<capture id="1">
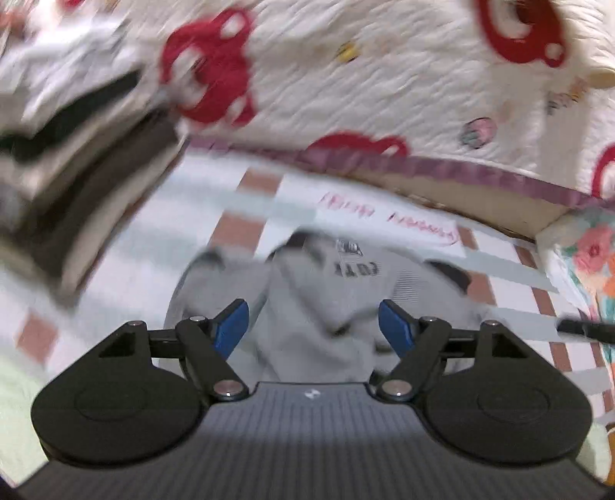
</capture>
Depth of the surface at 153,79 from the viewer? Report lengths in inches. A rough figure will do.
15 inches

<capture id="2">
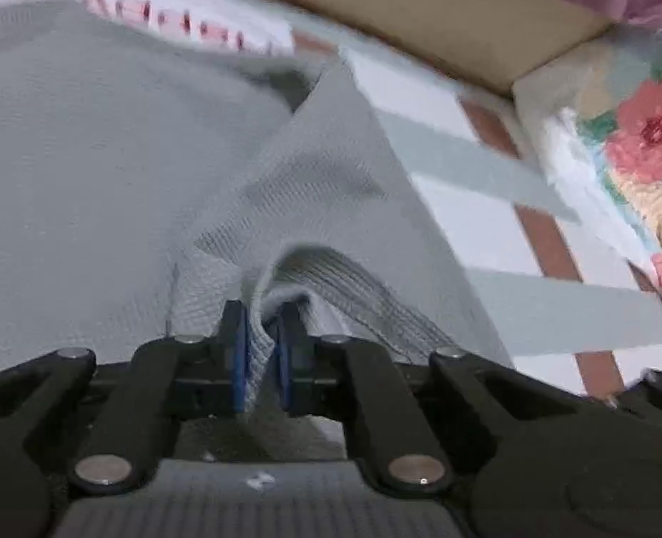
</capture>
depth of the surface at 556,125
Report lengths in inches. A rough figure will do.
22 inches

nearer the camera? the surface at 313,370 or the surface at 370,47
the surface at 313,370

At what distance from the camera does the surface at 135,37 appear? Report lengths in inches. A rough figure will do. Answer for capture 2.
10 inches

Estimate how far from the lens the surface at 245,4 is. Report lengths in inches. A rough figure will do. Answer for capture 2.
14 inches

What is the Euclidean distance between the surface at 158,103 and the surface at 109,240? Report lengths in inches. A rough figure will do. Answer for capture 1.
10 inches

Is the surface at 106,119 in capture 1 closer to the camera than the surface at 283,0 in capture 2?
yes

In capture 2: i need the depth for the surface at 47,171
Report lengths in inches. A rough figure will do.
8 inches

